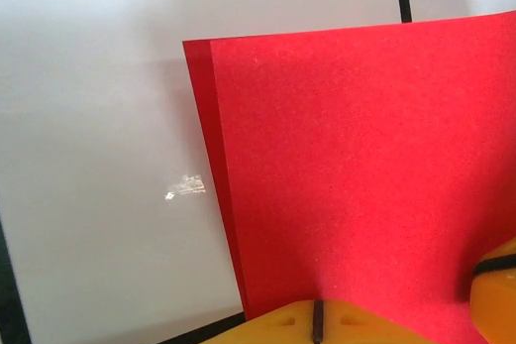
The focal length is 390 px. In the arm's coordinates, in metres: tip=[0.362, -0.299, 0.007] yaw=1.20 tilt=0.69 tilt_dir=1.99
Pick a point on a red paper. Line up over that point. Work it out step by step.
Red paper: pixel (366, 145)
Spot straight below the gripper: (313, 317)
Error right in the image ≈ 0.012 m
Error up in the image ≈ 0.041 m
Image right, in the arm's axes = (cos(yaw), sin(yaw)) = (cos(1.20), sin(1.20)) = (0.362, 0.932)
Image up, in the arm's axes = (-sin(yaw), cos(yaw)) = (-0.932, 0.362)
Move = error right × image right + error up × image up = 0.012 × (0.362, 0.932) + 0.041 × (-0.932, 0.362) = (-0.034, 0.026) m
Goal = tip + move = (0.362, -0.299) + (-0.034, 0.026) = (0.328, -0.273) m
Length of the move = √((-0.034)² + 0.026²) = 0.043 m
Lined up before the move (within 0.02 m)? 0.043 ≥ 0.02, so no
